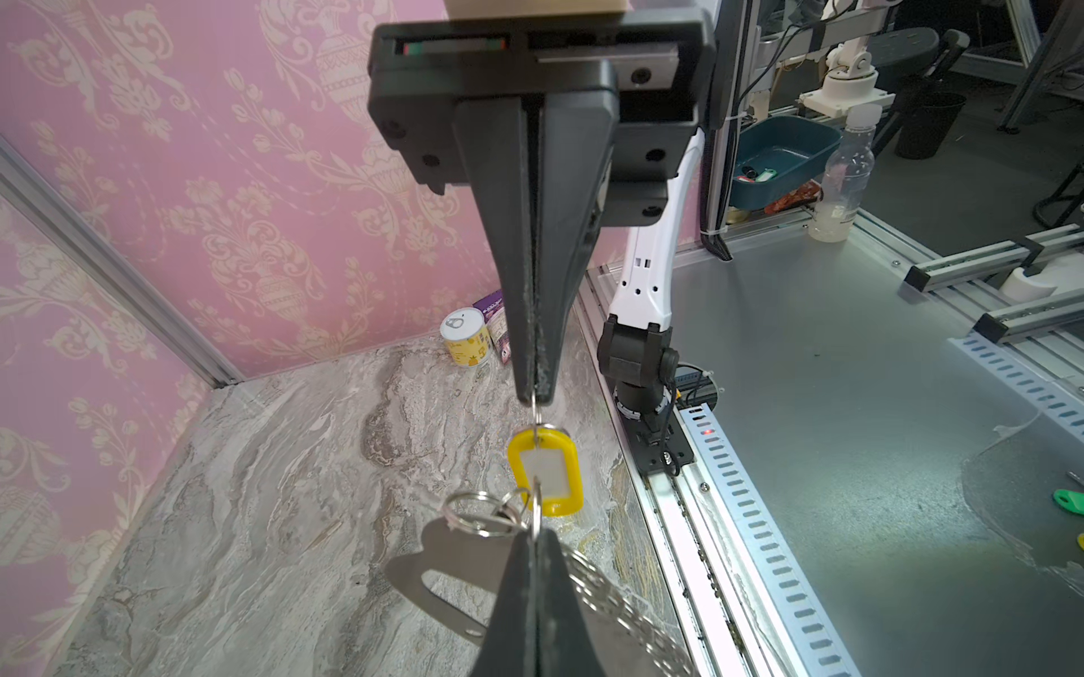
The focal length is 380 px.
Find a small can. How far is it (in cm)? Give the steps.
Position in the image: (464, 332)
Edge pixels: (456, 309), (477, 364)
Size in the image = √((477 − 456)² + (364 − 309)²) = 59 px
Physical size ≈ 9.5 cm
Distance from the camera = focal length × physical size ÷ size in the image = 380 × 9.5 ÷ 59 = 61.2 cm
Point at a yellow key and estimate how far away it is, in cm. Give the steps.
Position in the image: (551, 461)
Edge pixels: (515, 479), (578, 464)
Size in the image = √((578 − 515)² + (479 − 464)²) = 65 px
Physical size ≈ 2.1 cm
Distance from the camera = focal length × physical size ÷ size in the image = 380 × 2.1 ÷ 65 = 12.3 cm
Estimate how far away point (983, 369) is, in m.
0.48
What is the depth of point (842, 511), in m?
0.40
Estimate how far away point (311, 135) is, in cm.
55.9
